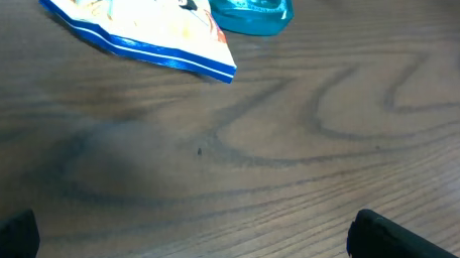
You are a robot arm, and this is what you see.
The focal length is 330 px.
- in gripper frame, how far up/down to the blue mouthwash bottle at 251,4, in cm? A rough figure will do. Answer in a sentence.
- The gripper's vertical error to the blue mouthwash bottle at 251,4, expressed in its own frame, is 3 centimetres up.
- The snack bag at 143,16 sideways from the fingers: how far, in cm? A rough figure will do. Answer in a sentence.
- The side offset from the fingertips to the snack bag at 143,16 works out to 3 centimetres to the left.
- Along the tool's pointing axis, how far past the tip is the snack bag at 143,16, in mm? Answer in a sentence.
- Projected onto the approach axis, the distance from the fingertips to the snack bag at 143,16 comes to 153 millimetres.
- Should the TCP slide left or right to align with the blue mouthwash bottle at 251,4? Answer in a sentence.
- From the hand's current position, the blue mouthwash bottle at 251,4 is to the right.
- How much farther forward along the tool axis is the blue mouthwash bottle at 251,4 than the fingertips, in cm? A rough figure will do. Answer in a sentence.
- The gripper's remaining advance to be level with the blue mouthwash bottle at 251,4 is 21 centimetres.
